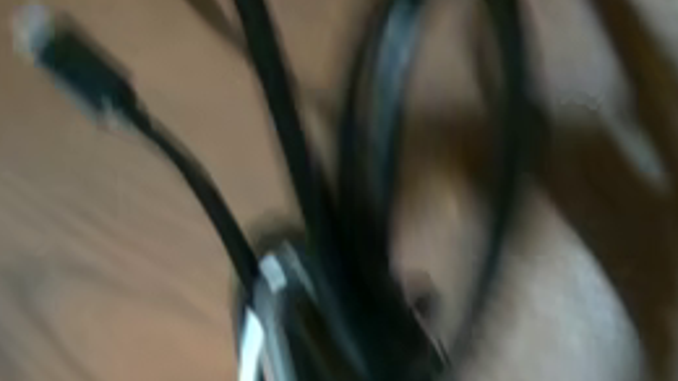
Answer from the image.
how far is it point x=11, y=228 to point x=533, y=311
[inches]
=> 8.6 in
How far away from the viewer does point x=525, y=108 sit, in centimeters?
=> 14.1 cm
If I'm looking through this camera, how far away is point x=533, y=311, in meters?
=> 0.158 m
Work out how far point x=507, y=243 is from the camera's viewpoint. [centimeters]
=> 15.6 cm
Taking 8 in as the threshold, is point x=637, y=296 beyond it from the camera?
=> No
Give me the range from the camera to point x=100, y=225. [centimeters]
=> 26.8 cm
